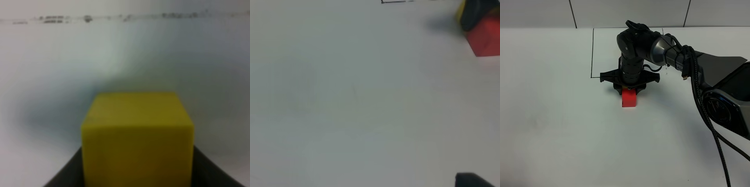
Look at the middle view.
> Left/right offset of the red cube at (491, 35) with respect to the end effector? Use inches.
Right 7.8 inches
> Give the along-axis distance from the fingertip plane to the red cube at (491, 35). Use inches.
Approximately 13.7 inches
